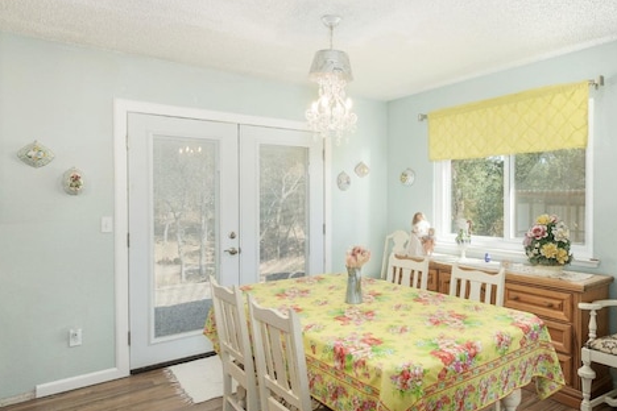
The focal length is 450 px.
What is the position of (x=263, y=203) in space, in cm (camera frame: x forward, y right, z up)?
(420, -41, 1)

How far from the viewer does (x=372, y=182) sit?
4.94 m

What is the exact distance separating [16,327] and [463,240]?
3507 millimetres

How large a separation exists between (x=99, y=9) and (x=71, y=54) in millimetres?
744

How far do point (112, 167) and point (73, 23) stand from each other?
3.29ft

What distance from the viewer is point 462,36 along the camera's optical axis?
3036mm

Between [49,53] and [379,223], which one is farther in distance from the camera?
[379,223]

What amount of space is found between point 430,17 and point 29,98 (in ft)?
8.95

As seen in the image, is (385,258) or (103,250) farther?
(385,258)

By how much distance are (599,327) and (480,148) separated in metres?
1.76

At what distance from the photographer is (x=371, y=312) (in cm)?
227

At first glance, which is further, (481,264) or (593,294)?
(481,264)

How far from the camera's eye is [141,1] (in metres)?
2.70

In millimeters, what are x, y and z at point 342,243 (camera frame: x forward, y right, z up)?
(4687, 365, -402)

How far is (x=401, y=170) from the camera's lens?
4.85 m

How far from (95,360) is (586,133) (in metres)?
4.01

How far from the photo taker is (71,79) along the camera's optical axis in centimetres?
342

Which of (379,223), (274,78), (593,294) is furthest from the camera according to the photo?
(379,223)

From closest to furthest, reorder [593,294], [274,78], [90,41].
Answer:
[593,294], [90,41], [274,78]

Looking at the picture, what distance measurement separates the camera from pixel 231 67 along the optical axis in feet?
12.8

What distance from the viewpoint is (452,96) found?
4.24m

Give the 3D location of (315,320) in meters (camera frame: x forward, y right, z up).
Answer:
(2.17, 0.04, -0.57)

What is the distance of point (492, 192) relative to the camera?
4.02 meters
